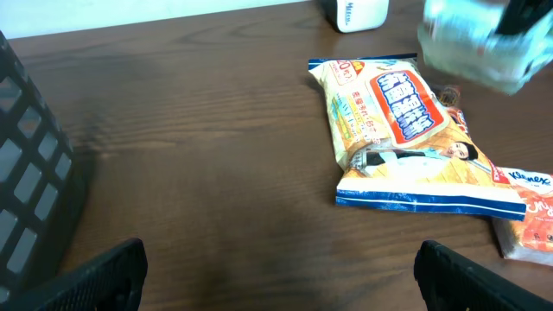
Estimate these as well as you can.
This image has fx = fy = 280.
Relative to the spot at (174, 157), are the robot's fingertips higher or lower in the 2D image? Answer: lower
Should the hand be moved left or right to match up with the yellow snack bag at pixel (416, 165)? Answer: right
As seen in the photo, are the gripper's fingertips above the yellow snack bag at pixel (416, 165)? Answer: no
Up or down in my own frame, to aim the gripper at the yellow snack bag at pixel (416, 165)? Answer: down
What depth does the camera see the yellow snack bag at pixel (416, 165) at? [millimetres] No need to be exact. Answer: 209
